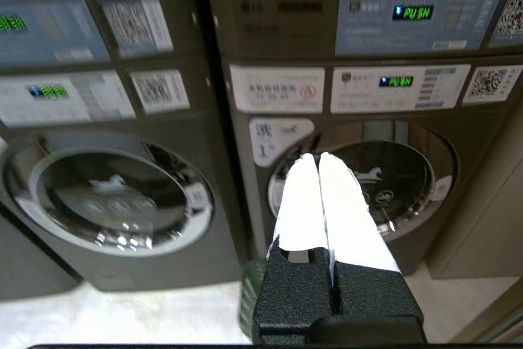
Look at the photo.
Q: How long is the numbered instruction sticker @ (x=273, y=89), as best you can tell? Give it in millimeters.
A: Maybe 192 mm.
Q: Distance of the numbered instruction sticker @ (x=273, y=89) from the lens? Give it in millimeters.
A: Close to 667 mm.
